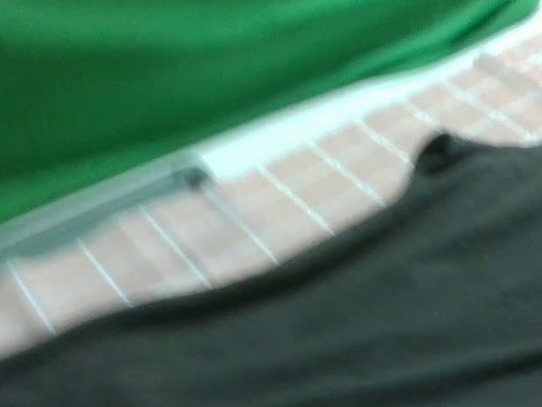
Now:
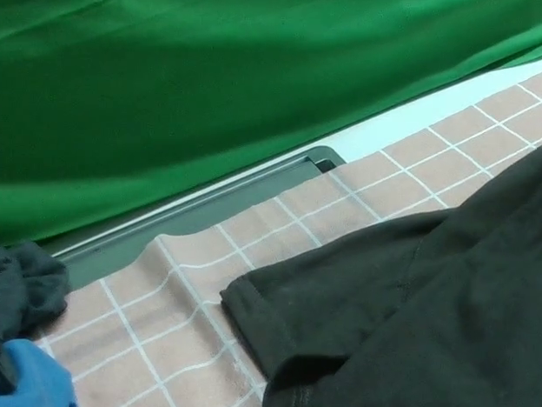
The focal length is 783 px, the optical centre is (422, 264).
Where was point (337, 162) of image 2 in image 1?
[210, 177]
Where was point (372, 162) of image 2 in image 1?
[248, 178]
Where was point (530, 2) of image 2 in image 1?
[409, 13]
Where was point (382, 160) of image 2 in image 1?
[259, 176]
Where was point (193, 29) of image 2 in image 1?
[44, 33]
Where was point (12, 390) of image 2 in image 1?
out of view
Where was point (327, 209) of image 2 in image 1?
[199, 227]
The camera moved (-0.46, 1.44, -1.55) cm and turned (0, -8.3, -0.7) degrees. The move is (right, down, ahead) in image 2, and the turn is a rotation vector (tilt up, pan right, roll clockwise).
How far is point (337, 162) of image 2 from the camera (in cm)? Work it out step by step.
Same point in image 1: (210, 177)
Lens distortion: small
Without the rotation = (210, 177) rotated by (0, 8.3, 0.7) degrees = (329, 178)
Parallax in y = 178 − 162 = 16 px
Pixels from centre = 178 − 264 = -86 px
Depth = (focal length × move down − pixels from centre × move ahead) / parallax = (783 × 1.44 − (-86) × (-1.55)) / 16 = (1127.52 − 133.3) / 16 = 994.22 / 16 = 62.1 cm
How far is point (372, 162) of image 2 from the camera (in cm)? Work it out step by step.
Same point in image 1: (248, 178)
Lens distortion: small
Without the rotation = (248, 178) rotated by (0, 8.3, 0.7) degrees = (365, 178)
Parallax in y = 178 − 162 = 16 px
Pixels from centre = 178 − 264 = -86 px
Depth = (focal length × move down − pixels from centre × move ahead) / parallax = (783 × 1.44 − (-86) × (-1.55)) / 16 = (1127.52 − 133.3) / 16 = 994.22 / 16 = 62.1 cm
